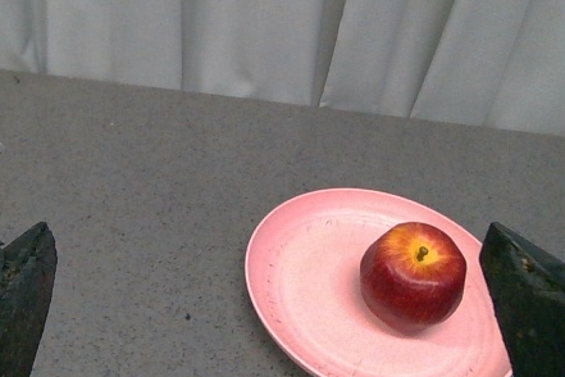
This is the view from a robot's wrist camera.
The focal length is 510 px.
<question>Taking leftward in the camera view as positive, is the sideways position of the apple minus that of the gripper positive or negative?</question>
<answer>negative</answer>
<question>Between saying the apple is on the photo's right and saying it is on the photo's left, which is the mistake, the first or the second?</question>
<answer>the second</answer>
